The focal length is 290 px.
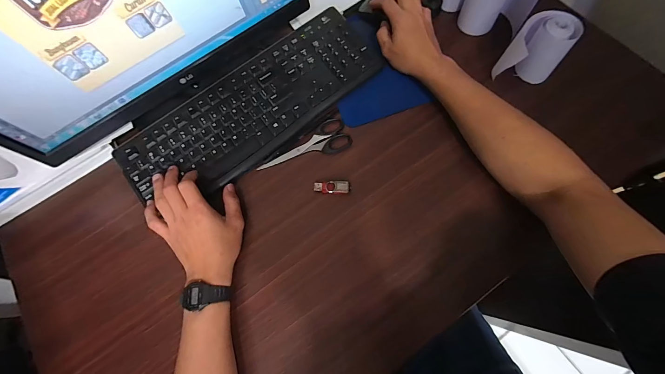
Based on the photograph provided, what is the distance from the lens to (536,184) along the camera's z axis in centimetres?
35.5

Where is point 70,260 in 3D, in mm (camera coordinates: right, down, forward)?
(-395, 110, 434)

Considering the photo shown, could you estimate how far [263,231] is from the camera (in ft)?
1.404

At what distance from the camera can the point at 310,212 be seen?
1.414ft

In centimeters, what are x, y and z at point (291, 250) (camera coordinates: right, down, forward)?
(-6.0, 9.2, 42.0)

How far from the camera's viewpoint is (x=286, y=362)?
1.230 feet

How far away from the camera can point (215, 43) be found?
0.409 meters

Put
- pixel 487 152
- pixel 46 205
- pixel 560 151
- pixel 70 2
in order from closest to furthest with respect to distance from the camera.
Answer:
pixel 70 2
pixel 560 151
pixel 487 152
pixel 46 205

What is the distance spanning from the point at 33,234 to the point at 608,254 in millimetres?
758

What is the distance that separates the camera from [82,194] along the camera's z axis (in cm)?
47.9

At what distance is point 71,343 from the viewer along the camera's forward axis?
0.387 meters

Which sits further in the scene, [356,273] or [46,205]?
[46,205]

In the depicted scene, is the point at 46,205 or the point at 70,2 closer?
the point at 70,2

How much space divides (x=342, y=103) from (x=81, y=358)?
1.686 feet

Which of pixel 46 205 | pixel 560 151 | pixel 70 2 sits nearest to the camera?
pixel 70 2

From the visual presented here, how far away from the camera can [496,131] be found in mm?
385

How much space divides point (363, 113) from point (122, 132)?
380mm

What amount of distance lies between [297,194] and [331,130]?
11.9cm

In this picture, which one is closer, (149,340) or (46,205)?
(149,340)

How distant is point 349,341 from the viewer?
0.385 metres

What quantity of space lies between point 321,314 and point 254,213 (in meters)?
0.174

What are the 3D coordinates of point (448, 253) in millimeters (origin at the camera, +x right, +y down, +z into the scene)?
(169, 97, 418)

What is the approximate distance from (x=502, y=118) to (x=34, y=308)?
0.704 m
